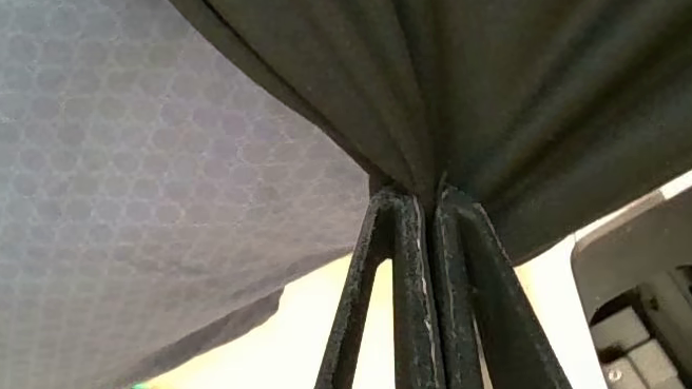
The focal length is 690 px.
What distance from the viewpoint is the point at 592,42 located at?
12.7 cm

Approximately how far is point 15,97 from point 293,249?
0.321 ft

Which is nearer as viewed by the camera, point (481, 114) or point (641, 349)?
point (481, 114)

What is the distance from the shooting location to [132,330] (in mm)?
242

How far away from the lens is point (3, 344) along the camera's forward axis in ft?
0.719

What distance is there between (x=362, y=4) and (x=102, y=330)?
15.8 cm

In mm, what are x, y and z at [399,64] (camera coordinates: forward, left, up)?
(123, -10, 23)

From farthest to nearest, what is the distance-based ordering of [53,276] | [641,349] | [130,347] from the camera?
[641,349]
[130,347]
[53,276]

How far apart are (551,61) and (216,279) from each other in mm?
140

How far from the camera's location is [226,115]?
0.557ft

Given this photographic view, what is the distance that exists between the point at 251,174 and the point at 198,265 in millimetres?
44

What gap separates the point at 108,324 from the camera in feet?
0.741

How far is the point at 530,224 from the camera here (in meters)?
0.135

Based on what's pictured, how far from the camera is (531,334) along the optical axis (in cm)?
9.2

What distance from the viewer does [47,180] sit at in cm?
17.9

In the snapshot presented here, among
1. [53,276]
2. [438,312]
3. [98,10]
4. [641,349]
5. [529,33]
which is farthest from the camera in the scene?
[641,349]

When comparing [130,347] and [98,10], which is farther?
[130,347]

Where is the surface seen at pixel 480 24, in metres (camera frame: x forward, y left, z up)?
(0.126, -0.025, 0.031)

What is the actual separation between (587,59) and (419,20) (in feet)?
0.105

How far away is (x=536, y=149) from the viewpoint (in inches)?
5.10

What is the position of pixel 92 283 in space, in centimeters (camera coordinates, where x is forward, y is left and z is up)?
(20.1, 7.4, -2.6)

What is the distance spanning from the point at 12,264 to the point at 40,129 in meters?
0.047

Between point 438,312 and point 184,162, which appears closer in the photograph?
point 438,312
